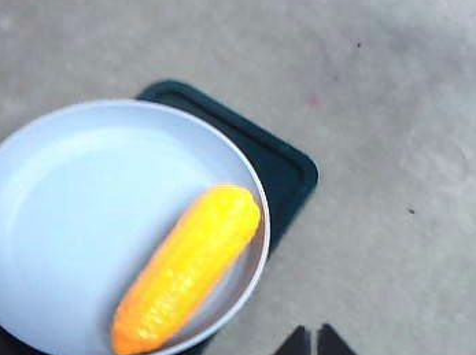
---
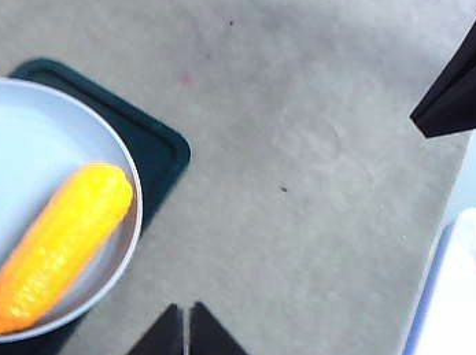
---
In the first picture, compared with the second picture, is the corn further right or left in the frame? right
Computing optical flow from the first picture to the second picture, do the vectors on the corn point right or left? left
